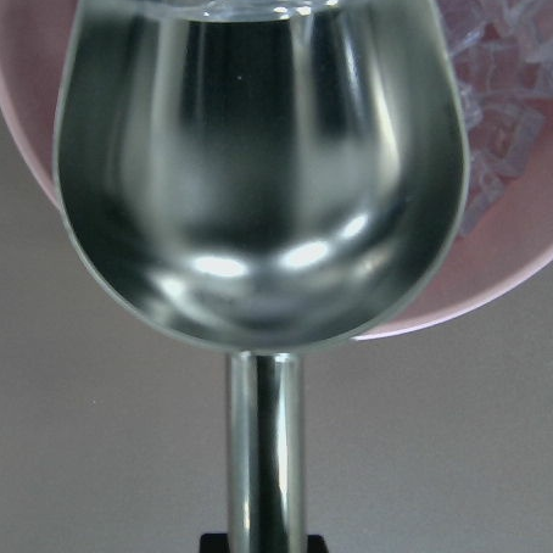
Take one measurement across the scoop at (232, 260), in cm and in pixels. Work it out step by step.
Actual size ≈ 8.2 cm
Edge pixels: (84, 260), (437, 260)
Size in pixels = 437 − 84 = 353 px
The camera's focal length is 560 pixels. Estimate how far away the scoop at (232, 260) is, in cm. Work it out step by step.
Distance = focal length × actual size ÷ size in pixels = 560 × 8.2 ÷ 353 = 13.0 cm
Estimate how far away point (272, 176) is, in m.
0.14
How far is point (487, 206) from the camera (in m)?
0.19
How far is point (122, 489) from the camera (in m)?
0.26
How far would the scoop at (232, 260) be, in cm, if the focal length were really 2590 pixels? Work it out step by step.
Distance = focal length × actual size ÷ size in pixels = 2590 × 8.2 ÷ 353 = 60.2 cm
